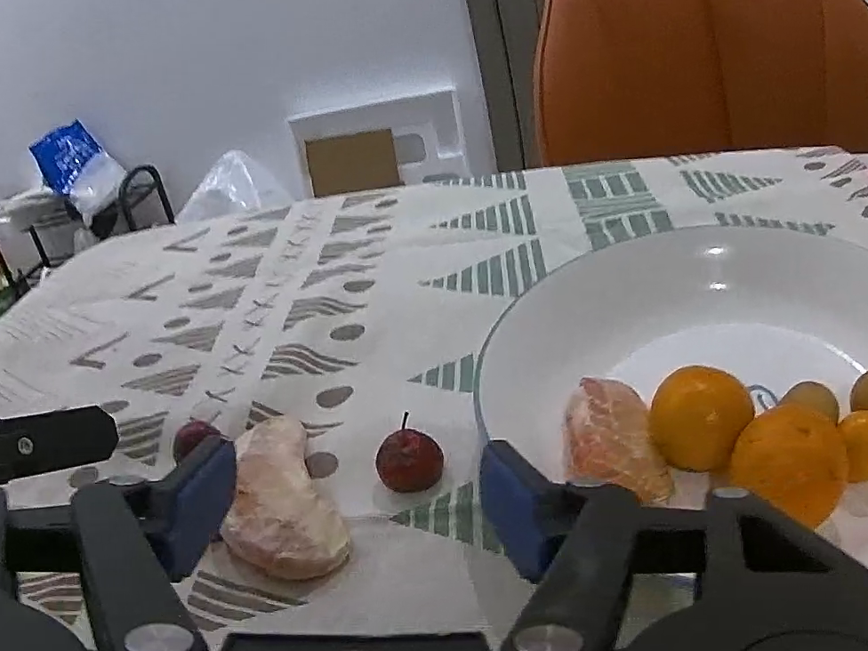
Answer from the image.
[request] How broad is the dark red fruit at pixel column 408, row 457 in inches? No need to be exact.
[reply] 1 in
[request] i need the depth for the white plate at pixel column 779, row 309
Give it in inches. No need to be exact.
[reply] 10 in
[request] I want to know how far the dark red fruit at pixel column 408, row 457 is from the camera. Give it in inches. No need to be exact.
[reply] 10 in
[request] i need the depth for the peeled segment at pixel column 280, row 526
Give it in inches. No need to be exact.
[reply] 9 in
